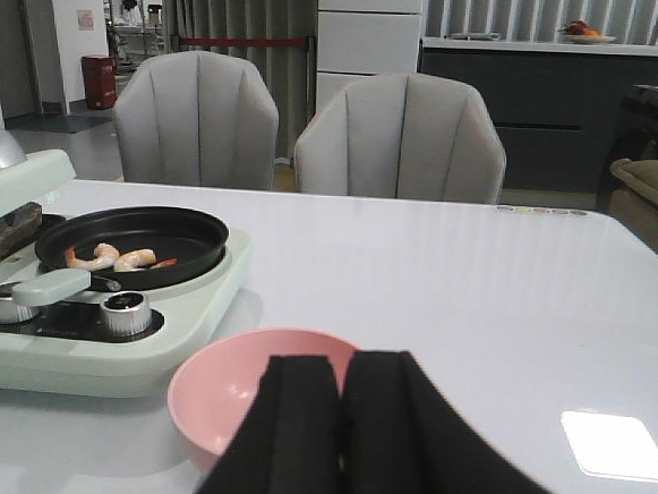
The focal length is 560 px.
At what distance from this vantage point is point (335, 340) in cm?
38.7

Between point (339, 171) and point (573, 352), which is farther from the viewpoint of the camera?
point (339, 171)

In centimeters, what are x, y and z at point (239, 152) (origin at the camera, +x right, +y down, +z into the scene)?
(-28.7, -30.3, 178.3)

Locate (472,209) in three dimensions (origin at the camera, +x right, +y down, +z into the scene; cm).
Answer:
(22.8, -6.0, 88.3)

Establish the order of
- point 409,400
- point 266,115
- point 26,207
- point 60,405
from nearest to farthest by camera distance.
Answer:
point 409,400 < point 60,405 < point 26,207 < point 266,115

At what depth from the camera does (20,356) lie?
0.372 metres

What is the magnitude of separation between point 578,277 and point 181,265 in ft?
1.494

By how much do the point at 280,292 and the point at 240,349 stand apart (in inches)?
7.89

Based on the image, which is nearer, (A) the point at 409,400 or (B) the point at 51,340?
(A) the point at 409,400

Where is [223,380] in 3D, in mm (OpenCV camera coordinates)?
(-72, 91, 382)

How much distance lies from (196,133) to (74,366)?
1.524 meters

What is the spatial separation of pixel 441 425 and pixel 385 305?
0.488 m

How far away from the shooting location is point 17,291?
1.177ft

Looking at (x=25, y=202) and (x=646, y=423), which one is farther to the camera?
(x=25, y=202)

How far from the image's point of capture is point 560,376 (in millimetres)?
467

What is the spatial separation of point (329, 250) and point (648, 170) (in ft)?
3.966

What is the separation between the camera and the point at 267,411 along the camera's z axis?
0.304ft

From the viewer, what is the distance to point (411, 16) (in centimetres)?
304.4

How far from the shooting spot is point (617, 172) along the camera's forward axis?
1602 millimetres

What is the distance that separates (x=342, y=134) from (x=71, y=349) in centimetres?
103.8

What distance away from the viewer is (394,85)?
135.6 centimetres

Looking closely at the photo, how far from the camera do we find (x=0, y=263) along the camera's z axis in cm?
49.5

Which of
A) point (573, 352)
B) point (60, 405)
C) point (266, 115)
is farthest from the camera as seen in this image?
point (266, 115)
